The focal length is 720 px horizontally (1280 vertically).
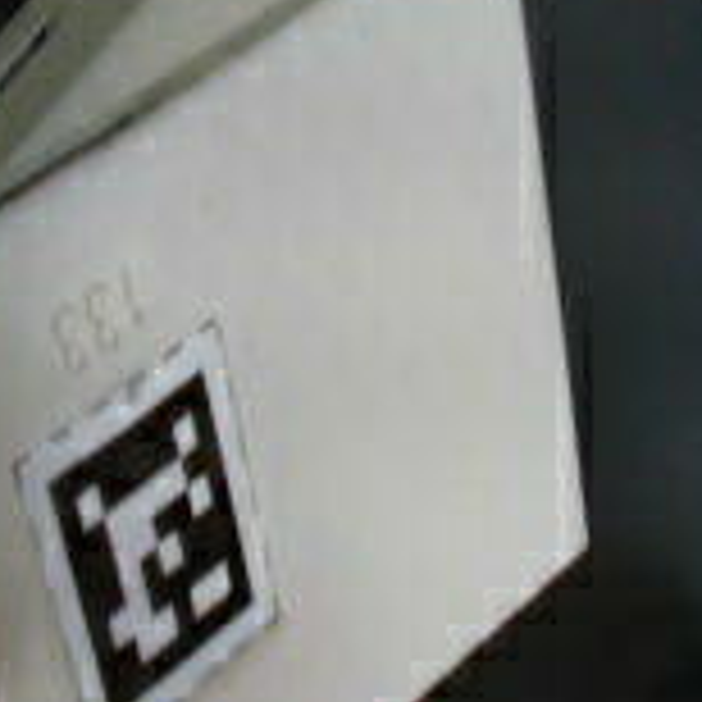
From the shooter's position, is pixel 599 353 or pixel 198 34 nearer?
pixel 198 34

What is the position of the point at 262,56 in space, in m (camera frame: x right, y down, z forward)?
(-0.010, -0.019, 0.084)

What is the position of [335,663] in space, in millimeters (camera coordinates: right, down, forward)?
(-2, 25, 101)

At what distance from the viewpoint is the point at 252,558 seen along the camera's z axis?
0.093m

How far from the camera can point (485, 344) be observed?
0.336ft

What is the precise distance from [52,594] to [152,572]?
0.012 meters

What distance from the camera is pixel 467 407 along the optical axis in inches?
4.05

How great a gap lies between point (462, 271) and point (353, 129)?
0.79 inches

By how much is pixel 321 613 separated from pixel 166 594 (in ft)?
0.071

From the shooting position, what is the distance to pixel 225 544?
92mm

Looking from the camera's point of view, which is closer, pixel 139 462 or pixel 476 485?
pixel 139 462

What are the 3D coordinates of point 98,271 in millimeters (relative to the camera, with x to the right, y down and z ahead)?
(-29, -5, 80)

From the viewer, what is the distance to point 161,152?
8.1 centimetres

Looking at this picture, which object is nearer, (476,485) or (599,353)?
(476,485)

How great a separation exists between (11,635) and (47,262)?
0.085ft

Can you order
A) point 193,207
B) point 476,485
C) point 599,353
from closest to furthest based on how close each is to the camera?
point 193,207 → point 476,485 → point 599,353

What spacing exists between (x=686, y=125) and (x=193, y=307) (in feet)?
1.036

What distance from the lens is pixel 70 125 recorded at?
0.100 metres

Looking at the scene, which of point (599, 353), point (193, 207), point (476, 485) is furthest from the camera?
point (599, 353)

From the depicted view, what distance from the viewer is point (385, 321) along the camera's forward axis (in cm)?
9.6

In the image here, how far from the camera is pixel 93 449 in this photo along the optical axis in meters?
0.083

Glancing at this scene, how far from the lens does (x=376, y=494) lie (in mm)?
99
